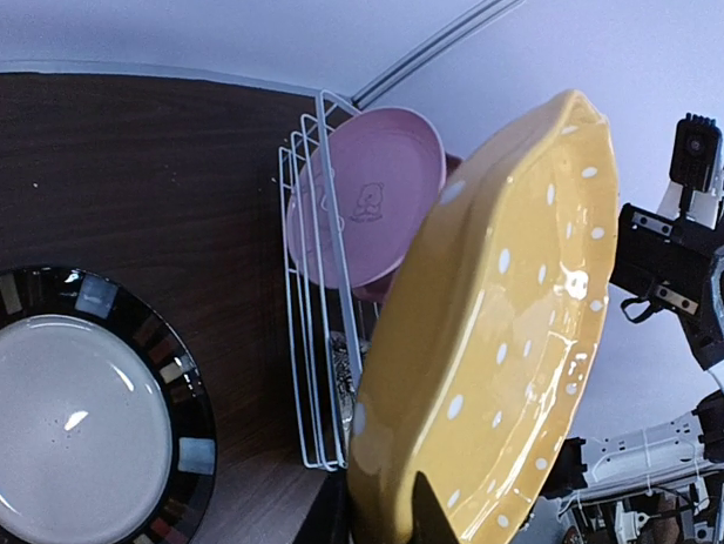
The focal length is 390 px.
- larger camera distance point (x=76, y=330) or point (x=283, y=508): point (x=283, y=508)
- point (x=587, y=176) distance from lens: 0.15 m
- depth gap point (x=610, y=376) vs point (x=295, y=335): 0.23 m
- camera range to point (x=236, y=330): 0.35 m
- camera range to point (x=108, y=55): 0.34 m
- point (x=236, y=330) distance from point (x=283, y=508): 0.17 m
